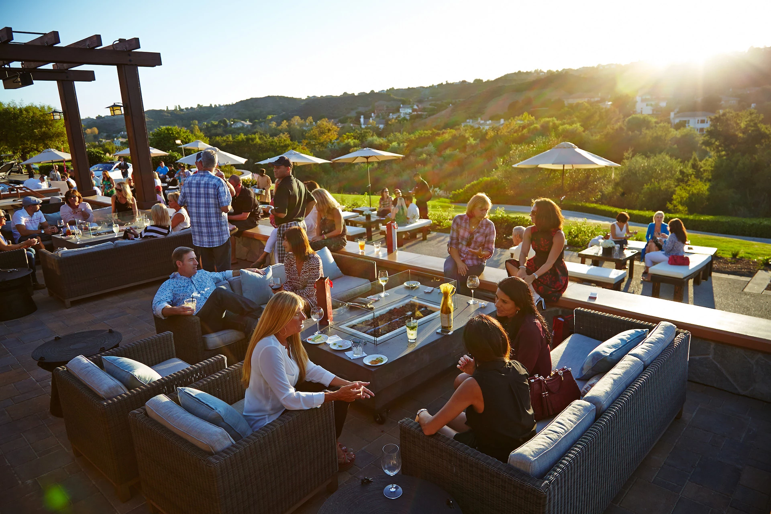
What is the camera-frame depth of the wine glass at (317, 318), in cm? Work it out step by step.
Edge pixels: (317, 306), (317, 334)
Physical size parallel to the image plane ~ 23.3 cm
Apparent size = 334 - 306 = 28 px
Focal length ~ 470 px
Distance = focal length * physical size / apparent size = 470 * 23.3 / 28 = 391.1 cm
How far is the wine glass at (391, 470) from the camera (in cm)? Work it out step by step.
Edge pixels: (390, 443), (392, 499)
Physical size parallel to the image plane ~ 26.7 cm
Apparent size = sqrt((392 - 390)**2 + (499 - 443)**2) = 56 px
Distance = focal length * physical size / apparent size = 470 * 26.7 / 56 = 224.1 cm
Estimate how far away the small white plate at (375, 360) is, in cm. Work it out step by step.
Edge pixels: (362, 360), (387, 359)
Physical size parallel to the image plane ~ 19.1 cm
Apparent size = sqrt((387 - 362)**2 + (360 - 359)**2) = 25 px
Distance = focal length * physical size / apparent size = 470 * 19.1 / 25 = 359.1 cm
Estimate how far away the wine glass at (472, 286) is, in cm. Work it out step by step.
Edge pixels: (473, 274), (473, 304)
Physical size parallel to the image plane ~ 27.5 cm
Apparent size = 304 - 274 = 30 px
Distance = focal length * physical size / apparent size = 470 * 27.5 / 30 = 430.8 cm
